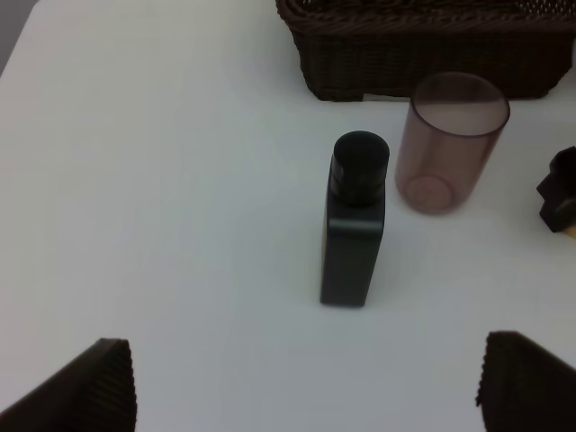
> Please report the distance between the fingertips and the mauve cup seen at (459,114). Use cm.
31.9 cm
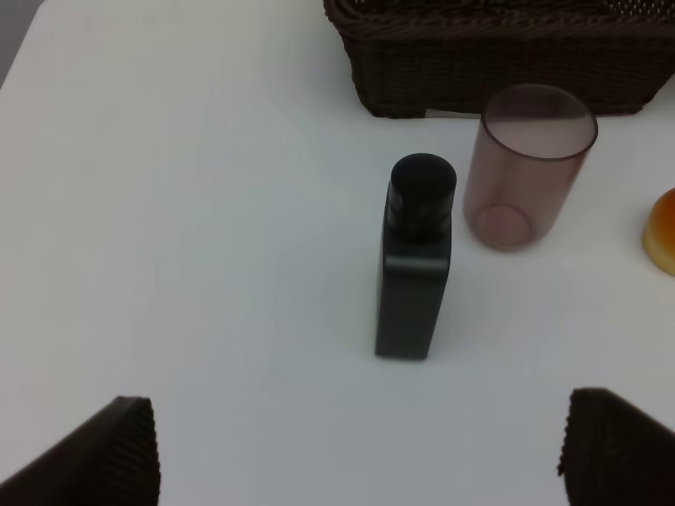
> Please report the distance between the fingertips and the dark pump bottle seen at (418,210). Use cm.
18.4 cm
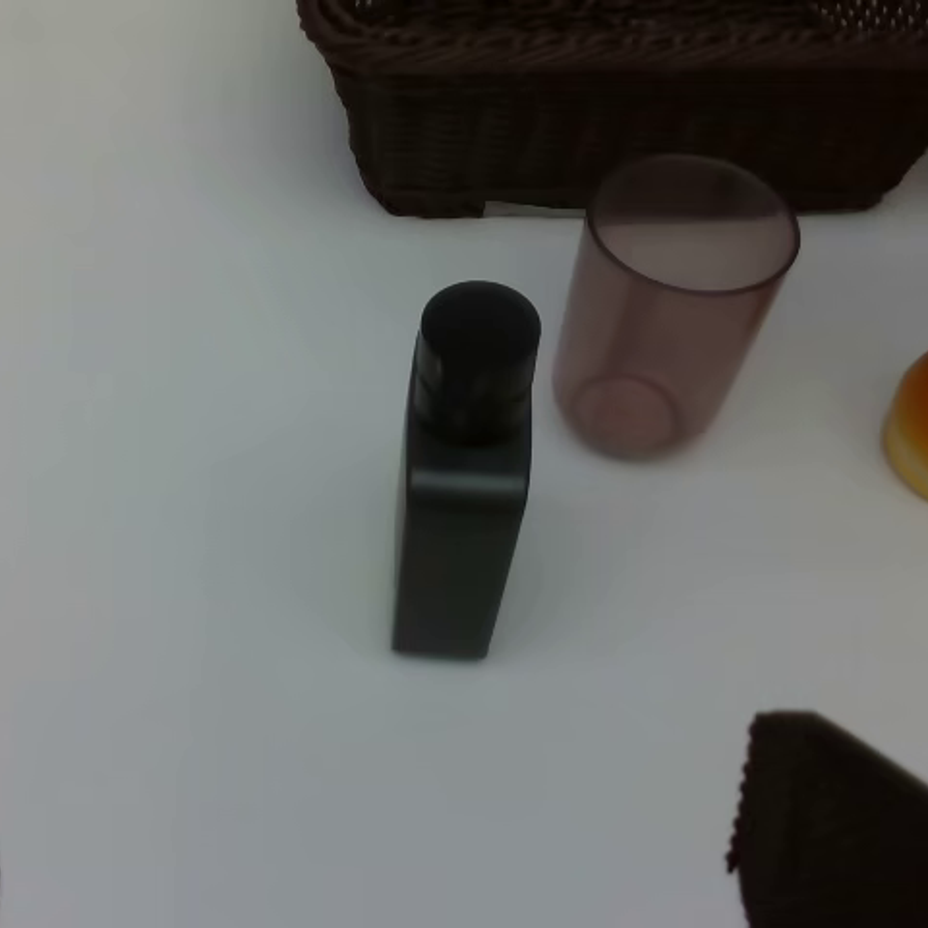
> Please report the distance between the fingertips and the mauve cup seen at (691,246). Use cm.
31.9 cm
